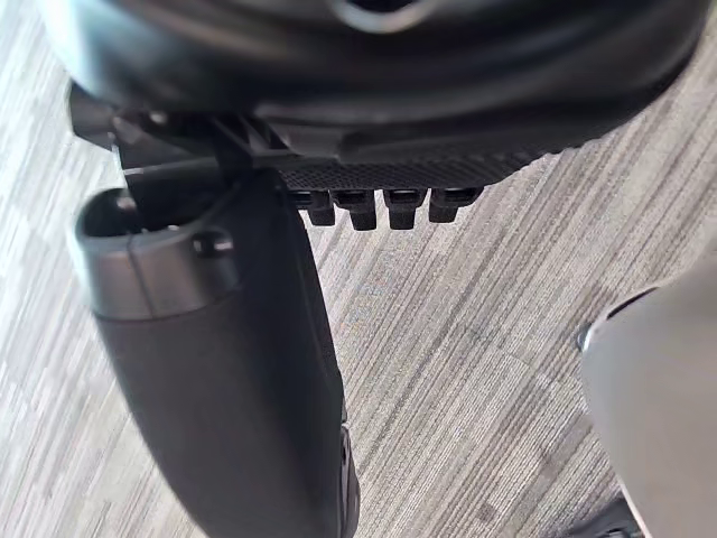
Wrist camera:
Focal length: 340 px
Q: Is the point at [639, 211] at less than 120 cm from the camera? Yes or no?
A: yes
Q: Is the point at [537, 479] at less than 100 cm from the camera? Yes or no?
A: yes
Q: Is the point at [96, 382] at less than 70 cm from the camera? Yes or no?
A: no
Q: Is the point at [683, 228] at less than 100 cm from the camera? Yes or no?
A: yes
